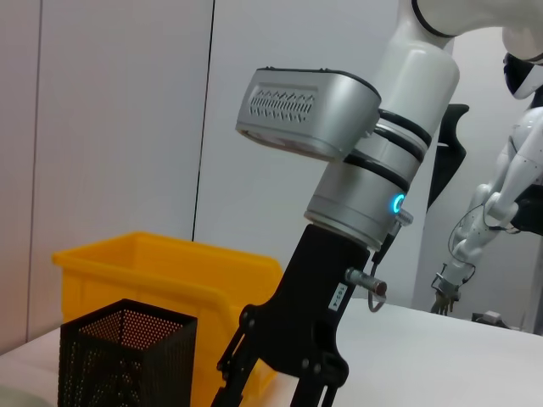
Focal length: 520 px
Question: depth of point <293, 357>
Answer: about 329 mm

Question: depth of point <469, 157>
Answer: about 2435 mm

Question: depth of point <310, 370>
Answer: about 322 mm

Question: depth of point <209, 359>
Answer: about 454 mm

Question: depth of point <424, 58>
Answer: about 357 mm

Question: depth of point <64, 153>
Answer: about 582 mm

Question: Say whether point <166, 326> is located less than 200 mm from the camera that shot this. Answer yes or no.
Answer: no

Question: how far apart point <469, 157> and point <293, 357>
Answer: about 2327 mm

